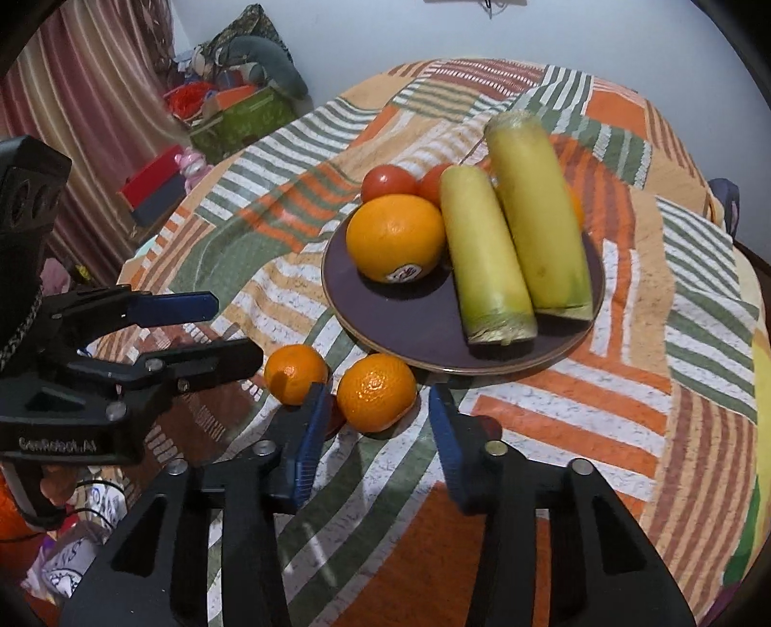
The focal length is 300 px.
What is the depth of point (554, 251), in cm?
11.9
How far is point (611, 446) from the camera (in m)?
0.101
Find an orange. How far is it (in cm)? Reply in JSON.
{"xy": [376, 390], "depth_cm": 12.2}
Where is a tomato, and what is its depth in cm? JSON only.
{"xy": [384, 179], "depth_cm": 20.0}
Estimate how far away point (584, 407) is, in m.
0.116
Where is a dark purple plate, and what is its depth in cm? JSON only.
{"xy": [408, 320], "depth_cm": 17.0}
